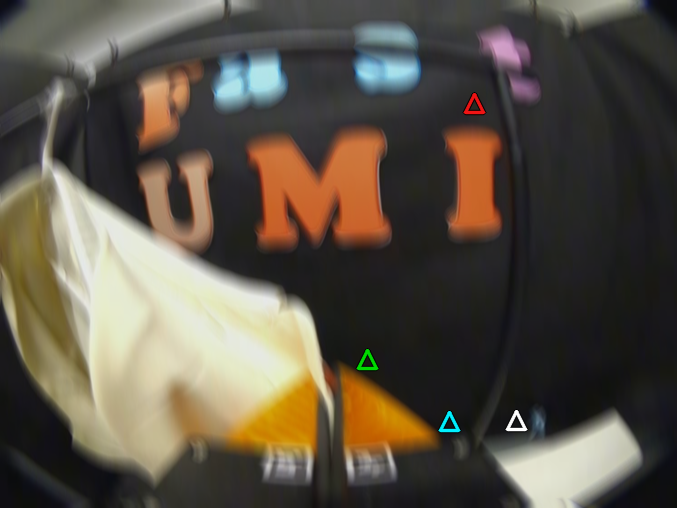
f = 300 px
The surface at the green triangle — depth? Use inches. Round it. 31 inches.
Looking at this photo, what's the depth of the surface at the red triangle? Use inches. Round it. 25 inches.
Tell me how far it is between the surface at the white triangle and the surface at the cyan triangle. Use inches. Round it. 13 inches.
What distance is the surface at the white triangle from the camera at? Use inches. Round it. 32 inches.
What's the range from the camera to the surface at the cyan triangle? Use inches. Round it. 32 inches.
